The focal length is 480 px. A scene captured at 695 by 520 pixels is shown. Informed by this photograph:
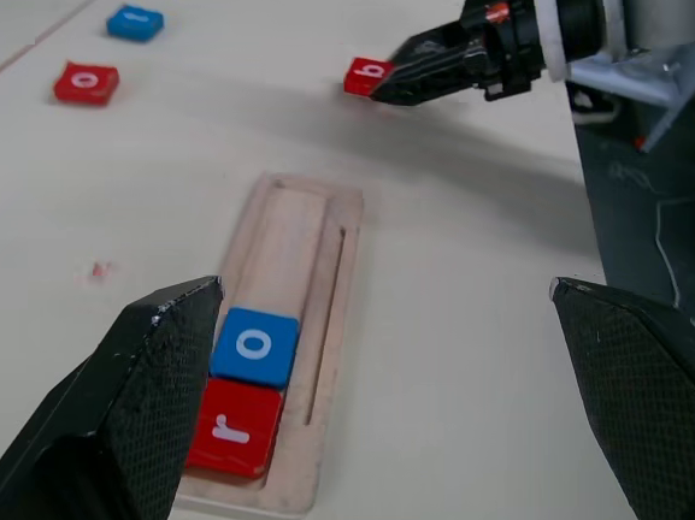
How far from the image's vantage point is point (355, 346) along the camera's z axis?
20.9 centimetres

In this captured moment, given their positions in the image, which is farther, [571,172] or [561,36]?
[571,172]

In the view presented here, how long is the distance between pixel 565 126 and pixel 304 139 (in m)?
0.200

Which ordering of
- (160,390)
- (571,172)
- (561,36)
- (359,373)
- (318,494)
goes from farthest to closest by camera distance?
(571,172)
(561,36)
(359,373)
(318,494)
(160,390)

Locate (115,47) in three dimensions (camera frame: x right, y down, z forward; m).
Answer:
(-0.154, -0.141, 0.309)

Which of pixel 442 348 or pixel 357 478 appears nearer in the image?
pixel 357 478

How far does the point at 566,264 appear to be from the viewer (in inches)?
10.37

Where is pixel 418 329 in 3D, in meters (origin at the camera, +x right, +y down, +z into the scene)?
(0.033, 0.032, 0.220)

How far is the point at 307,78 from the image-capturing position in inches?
12.79

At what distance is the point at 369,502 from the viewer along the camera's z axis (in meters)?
0.172

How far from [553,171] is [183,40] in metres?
0.269

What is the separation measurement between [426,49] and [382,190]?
10.0 cm

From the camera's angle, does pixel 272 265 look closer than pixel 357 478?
No

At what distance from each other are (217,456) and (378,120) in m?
0.227

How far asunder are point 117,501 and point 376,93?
0.969 feet

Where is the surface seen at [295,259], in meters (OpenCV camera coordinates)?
(-0.025, 0.000, 0.228)

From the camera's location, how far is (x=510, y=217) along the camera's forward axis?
0.279 metres

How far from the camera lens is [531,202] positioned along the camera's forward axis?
0.290 metres

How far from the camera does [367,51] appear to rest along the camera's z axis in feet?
1.183

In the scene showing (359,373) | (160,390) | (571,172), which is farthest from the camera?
(571,172)

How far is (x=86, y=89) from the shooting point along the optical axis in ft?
0.886

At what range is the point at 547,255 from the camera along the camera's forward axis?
0.265 metres
